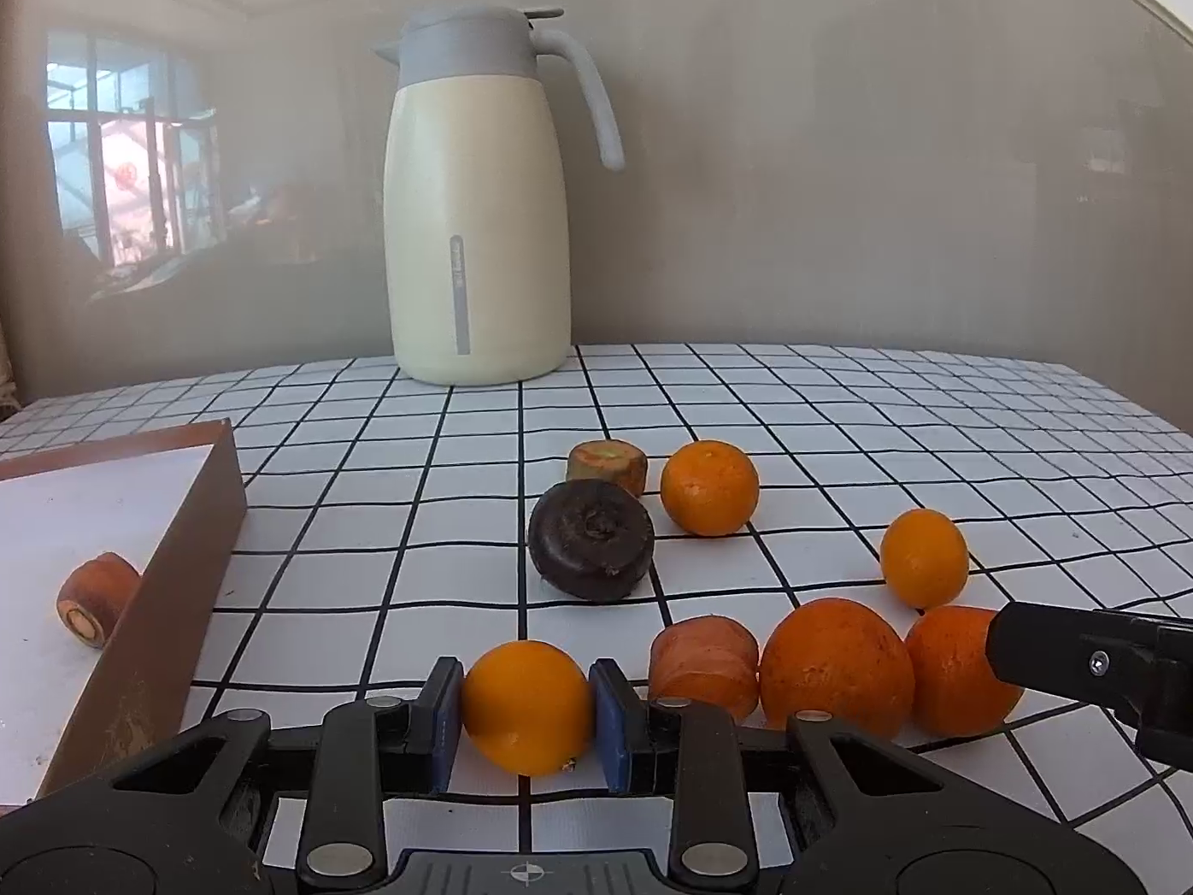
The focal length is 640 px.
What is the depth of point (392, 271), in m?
0.417
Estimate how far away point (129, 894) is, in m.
0.047
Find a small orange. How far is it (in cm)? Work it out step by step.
Pixel: (525, 697)
Opposite edges: (527, 640), (527, 775)
Size in the image = 775 - 640 = 135 px
Actual size ≈ 3.1 cm
Distance from the camera = focal length * actual size / size in the image = 640 * 3.1 / 135 = 14.7 cm
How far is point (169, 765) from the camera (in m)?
0.077
